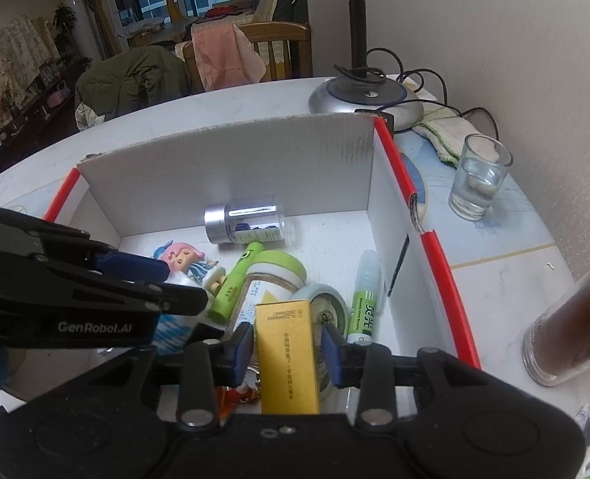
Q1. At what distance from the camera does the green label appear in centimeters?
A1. 22.6cm.

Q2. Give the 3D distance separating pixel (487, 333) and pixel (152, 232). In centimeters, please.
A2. 34.0cm.

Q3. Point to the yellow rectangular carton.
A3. (287, 356)

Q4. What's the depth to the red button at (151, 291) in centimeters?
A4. Not in the image.

